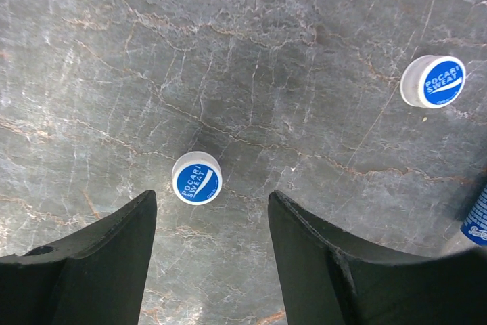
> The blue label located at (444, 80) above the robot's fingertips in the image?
Yes.
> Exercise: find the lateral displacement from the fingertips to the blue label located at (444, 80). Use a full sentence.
Lining my fingers up with the blue label located at (444, 80) takes a sideways move of 133mm right.
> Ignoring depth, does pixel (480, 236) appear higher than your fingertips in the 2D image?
No.
